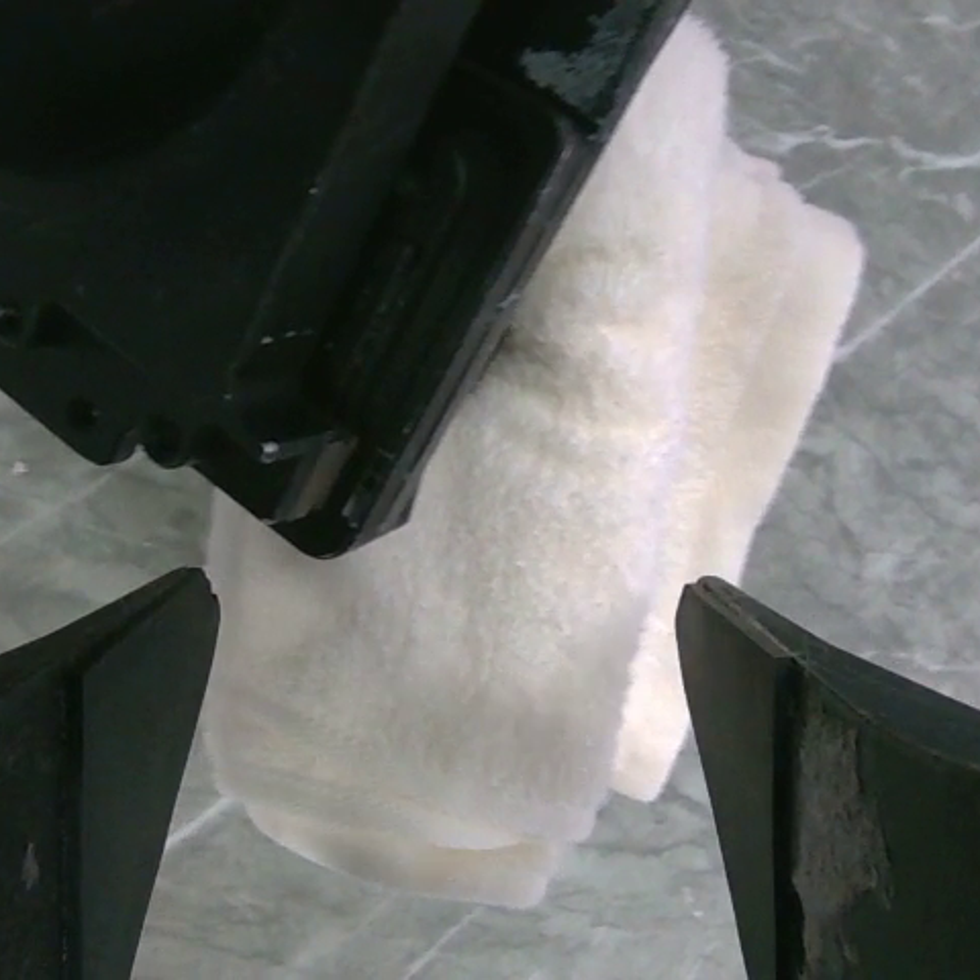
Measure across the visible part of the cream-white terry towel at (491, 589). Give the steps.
Physical span ≈ 17.3 cm
Endpoints: (259, 827), (847, 226)
Span in the image = sqrt((847 - 259)^2 + (827 - 226)^2) = 841 px
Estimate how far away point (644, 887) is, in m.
0.26
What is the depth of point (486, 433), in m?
0.16
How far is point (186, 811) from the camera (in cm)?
20.4
